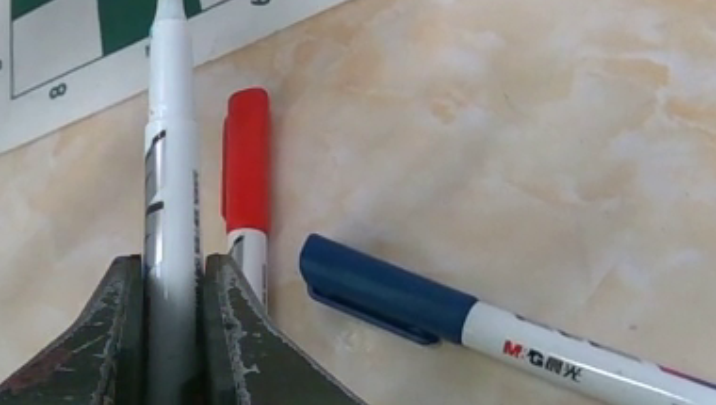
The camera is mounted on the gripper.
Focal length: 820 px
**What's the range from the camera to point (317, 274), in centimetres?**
19.0

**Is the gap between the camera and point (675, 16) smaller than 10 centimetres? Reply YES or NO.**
NO

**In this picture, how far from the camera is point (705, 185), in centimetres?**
18.5

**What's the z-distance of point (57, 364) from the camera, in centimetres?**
8.7

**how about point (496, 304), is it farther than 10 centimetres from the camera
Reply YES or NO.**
YES

